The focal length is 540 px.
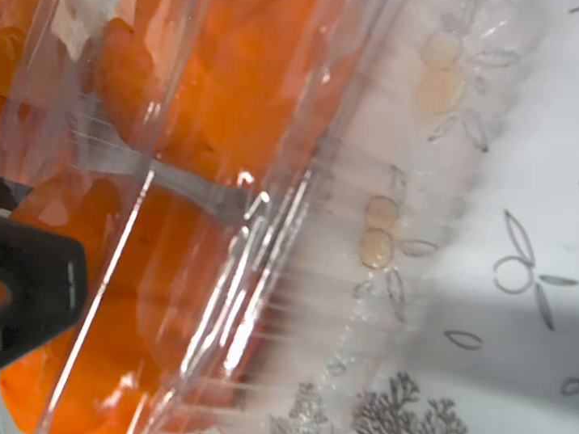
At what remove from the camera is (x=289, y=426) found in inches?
5.88

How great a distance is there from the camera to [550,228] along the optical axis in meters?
0.114

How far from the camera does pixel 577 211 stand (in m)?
0.111

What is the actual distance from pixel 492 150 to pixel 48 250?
9.2 centimetres

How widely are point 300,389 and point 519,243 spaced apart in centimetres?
6.3

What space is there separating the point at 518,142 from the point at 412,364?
0.157 ft

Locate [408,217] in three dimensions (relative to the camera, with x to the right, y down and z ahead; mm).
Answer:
(26, 0, 136)

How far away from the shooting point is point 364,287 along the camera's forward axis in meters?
0.141

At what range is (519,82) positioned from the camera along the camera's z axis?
0.123 m

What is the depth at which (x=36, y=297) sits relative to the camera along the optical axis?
0.315ft

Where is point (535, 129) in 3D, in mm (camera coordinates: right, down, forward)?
(46, -17, 119)

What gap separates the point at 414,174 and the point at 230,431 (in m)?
0.079

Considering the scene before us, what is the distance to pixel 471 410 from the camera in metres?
0.118

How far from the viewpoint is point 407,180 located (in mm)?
137

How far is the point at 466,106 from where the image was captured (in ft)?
0.427

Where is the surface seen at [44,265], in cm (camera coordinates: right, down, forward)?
(-4.6, 0.9, 9.6)
